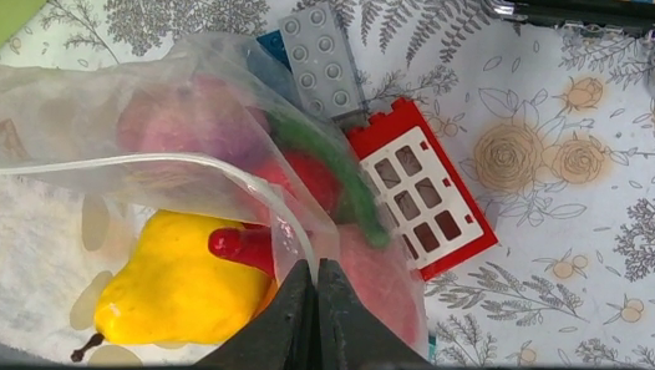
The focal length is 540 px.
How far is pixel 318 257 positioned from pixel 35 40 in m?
0.353

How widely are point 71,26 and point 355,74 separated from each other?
0.217m

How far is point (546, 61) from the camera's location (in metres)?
0.321

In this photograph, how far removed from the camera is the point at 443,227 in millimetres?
311

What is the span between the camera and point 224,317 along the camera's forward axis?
9.97 inches

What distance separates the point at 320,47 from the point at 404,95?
0.065 m

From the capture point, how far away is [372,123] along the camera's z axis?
1.039ft

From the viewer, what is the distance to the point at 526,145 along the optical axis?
329mm

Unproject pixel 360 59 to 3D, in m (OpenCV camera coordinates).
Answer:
(0.021, -0.080, 0.347)

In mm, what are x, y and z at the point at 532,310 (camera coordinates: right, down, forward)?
(129, 79, 337)

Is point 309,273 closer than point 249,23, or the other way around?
point 309,273

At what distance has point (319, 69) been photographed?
1.019 ft

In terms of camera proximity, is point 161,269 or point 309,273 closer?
point 309,273

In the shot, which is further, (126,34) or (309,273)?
(126,34)

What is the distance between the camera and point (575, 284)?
33.0 centimetres

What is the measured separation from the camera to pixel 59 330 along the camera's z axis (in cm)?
41.3

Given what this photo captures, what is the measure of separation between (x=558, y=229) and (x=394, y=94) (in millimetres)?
131

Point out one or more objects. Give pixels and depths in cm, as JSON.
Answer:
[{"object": "yellow toy lemon", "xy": [173, 287], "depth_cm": 24.2}]
